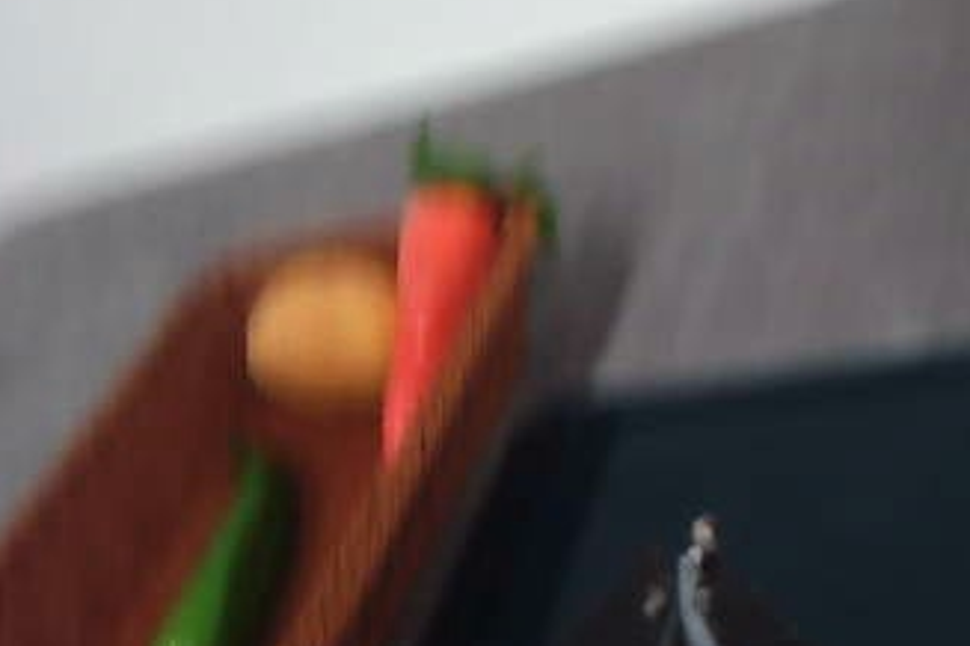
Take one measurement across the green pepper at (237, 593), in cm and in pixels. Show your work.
Actual span ≈ 3.2 cm
Opposite edges: (195, 573), (272, 610)
Apparent span = √((272 − 195)² + (610 − 573)²) = 85 px
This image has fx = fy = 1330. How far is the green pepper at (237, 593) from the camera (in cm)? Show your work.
Depth = focal length × actual span ÷ apparent span = 1330 × 3.2 ÷ 85 = 50.1 cm
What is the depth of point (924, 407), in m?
0.47
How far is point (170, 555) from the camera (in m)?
0.57
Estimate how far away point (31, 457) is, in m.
0.70
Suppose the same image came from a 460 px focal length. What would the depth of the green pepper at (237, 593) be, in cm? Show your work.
Depth = focal length × actual span ÷ apparent span = 460 × 3.2 ÷ 85 = 17.3 cm
